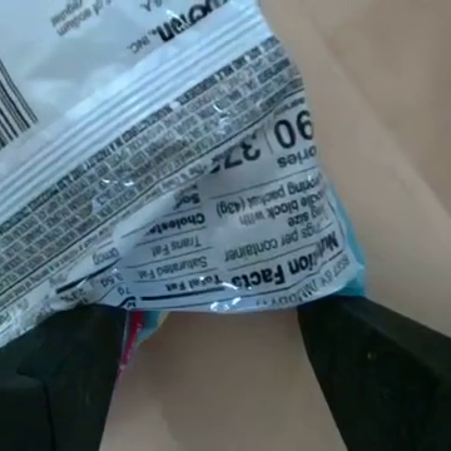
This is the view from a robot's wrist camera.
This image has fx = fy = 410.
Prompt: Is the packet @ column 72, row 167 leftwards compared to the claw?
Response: yes

